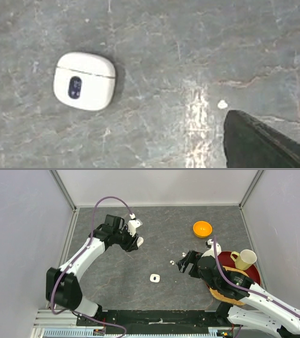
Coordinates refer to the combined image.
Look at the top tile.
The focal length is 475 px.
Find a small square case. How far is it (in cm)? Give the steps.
Pixel: (85, 80)
Opposite edges: (79, 109), (89, 53)
Size in pixels = sqrt((89 - 79)^2 + (109 - 53)^2) = 57 px
Actual size ≈ 4.6 cm
Depth = focal length * actual size / size in pixels = 475 * 4.6 / 57 = 38.3 cm
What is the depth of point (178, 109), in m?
0.360
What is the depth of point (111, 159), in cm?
38.6
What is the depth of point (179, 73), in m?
0.363
